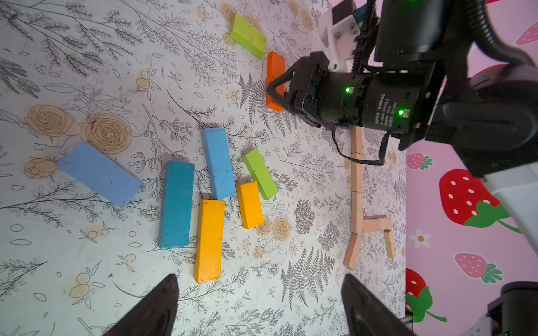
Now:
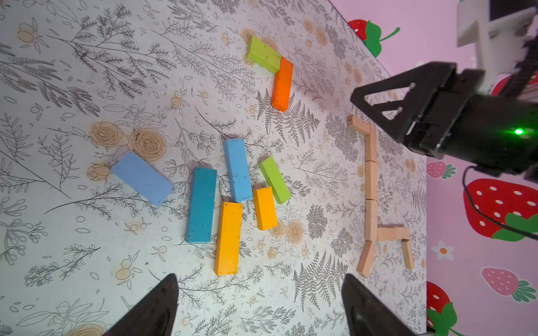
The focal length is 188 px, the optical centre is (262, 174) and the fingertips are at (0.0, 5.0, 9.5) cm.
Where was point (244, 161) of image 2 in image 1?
[226, 153]
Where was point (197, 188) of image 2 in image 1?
[171, 185]
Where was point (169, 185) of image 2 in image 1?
[136, 183]
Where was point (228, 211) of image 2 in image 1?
[209, 210]
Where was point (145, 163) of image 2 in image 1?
[103, 156]
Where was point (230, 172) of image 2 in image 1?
[210, 166]
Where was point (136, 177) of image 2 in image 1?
[92, 174]
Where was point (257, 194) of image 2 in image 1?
[241, 189]
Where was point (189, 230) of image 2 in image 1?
[162, 233]
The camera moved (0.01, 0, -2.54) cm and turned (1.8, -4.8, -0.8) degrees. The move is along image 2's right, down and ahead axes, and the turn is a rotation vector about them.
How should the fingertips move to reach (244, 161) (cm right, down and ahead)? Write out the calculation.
Match in image 1: (226, 153)
Lens distortion: small
Corrected for the turn = (226, 153) rotated by (-1.8, 4.8, 0.8) degrees = (242, 159)
Shift in x = 242 - 244 = -2 px, too small to triangulate
Depth: about 27.8 cm
Right of the camera: about -2.5 cm
Down from the camera: about -1.8 cm
Offset = (right, down, depth) - fingertips = (-2.5, -1.8, 27.8) - (0.0, 5.0, 9.5) = (-2.5, -6.8, 18.3) cm
Between the fingers? no
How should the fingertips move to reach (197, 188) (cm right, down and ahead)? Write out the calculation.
Match in image 1: (171, 185)
Lens distortion: small
Corrected for the turn = (171, 185) rotated by (-1.8, 4.8, 0.8) degrees = (189, 189)
Shift in x = 189 - 197 = -8 px, too small to triangulate
Depth: about 23.8 cm
Right of the camera = (x - centre x) * depth / focal length = (197 - 262) * 23.8 / 188 = -8.2 cm
Down from the camera = (y - centre y) * depth / focal length = (188 - 174) * 23.8 / 188 = 1.8 cm
Offset = (right, down, depth) - fingertips = (-8.2, 1.8, 23.8) - (0.0, 5.0, 9.5) = (-8.2, -3.2, 14.3) cm
Between the fingers? no
